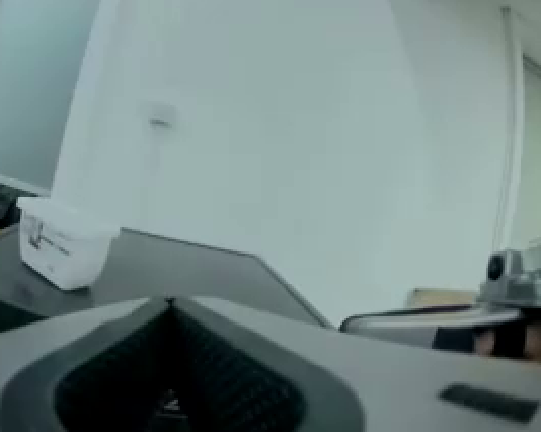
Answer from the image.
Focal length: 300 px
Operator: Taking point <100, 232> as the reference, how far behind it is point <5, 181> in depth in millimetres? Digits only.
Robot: 807
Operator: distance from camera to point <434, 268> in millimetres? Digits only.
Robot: 1629
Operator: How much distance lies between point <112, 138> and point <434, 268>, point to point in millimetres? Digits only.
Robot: 1660
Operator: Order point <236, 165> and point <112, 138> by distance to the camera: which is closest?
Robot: point <112, 138>
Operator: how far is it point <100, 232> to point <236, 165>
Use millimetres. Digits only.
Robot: 885
